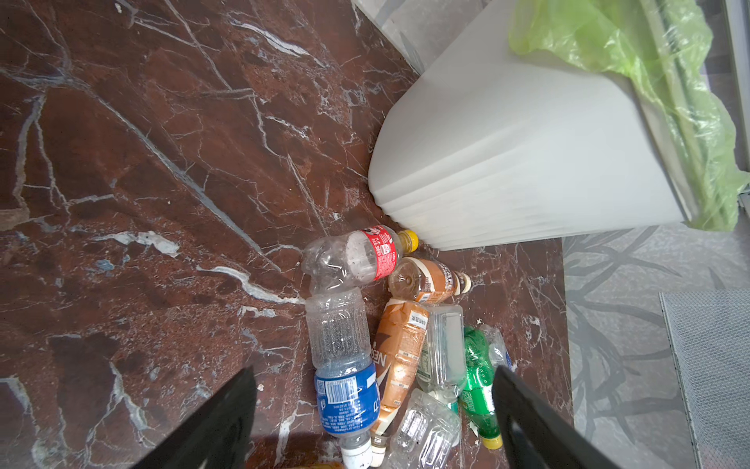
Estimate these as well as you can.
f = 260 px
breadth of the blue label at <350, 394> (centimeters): 6.0
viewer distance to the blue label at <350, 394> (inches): 9.7
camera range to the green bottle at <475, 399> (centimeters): 37.2
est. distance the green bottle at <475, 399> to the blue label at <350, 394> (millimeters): 223
